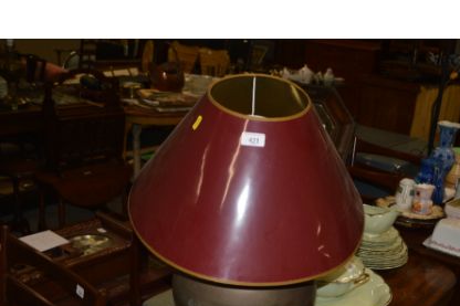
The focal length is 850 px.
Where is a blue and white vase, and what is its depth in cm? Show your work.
Location: (443, 156)
Opposite edges: (436, 202), (450, 122)
Size in the image = sqrt((450 - 436)**2 + (202 - 122)**2) = 81 px
Real size ~ 26.8 cm
Depth = focal length * real size / size in the image = 850 * 26.8 / 81 = 281.2 cm
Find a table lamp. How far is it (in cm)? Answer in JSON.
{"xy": [248, 213], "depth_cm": 154.4}
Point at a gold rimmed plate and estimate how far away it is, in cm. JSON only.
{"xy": [358, 298], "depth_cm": 205.0}
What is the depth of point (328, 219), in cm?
158.6
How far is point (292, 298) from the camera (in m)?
1.726
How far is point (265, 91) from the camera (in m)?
1.729
